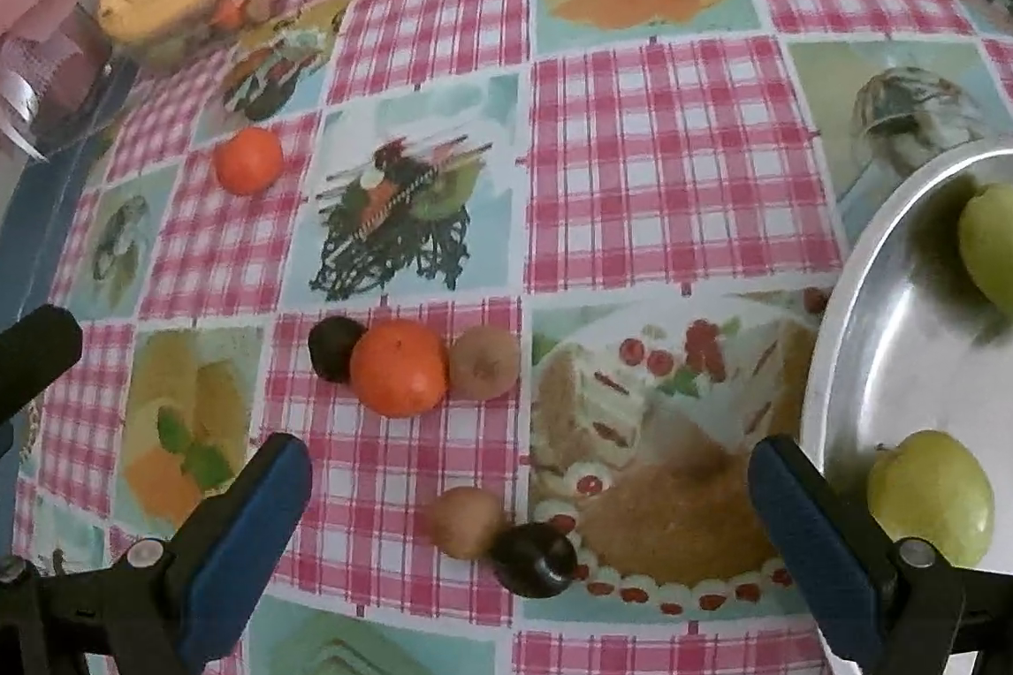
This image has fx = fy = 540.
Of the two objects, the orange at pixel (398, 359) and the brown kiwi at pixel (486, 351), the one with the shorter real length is the brown kiwi.
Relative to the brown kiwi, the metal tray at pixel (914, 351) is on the right in the image.
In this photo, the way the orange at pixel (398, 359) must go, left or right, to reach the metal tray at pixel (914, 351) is right.
